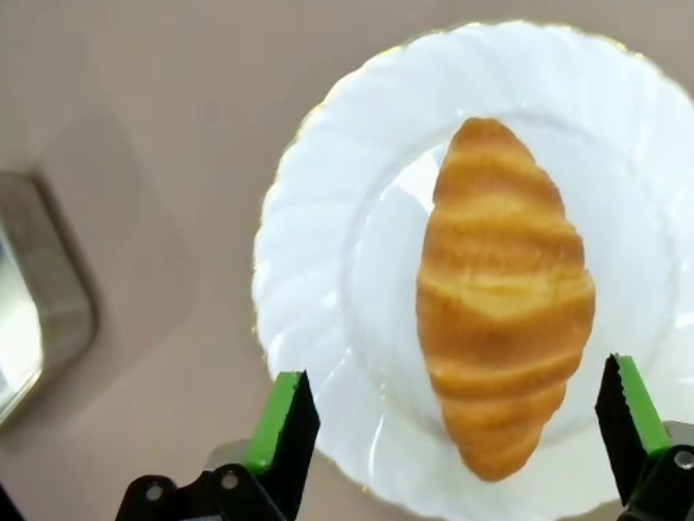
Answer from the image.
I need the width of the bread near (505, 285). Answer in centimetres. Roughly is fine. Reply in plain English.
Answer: The width across the bread near (505, 285) works out to 7 centimetres.
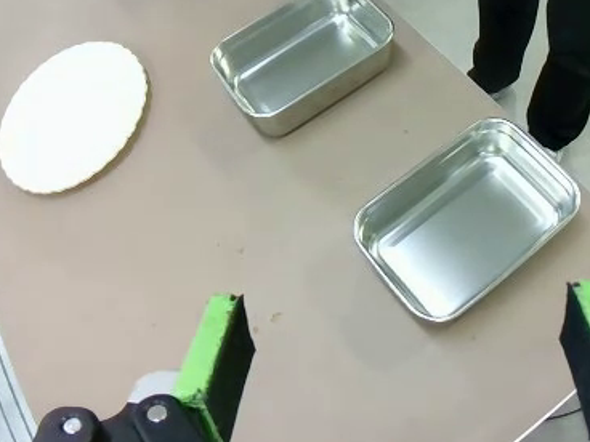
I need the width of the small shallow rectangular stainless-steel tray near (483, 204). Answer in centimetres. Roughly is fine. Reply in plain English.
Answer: The width across the small shallow rectangular stainless-steel tray near (483, 204) works out to 13 centimetres.
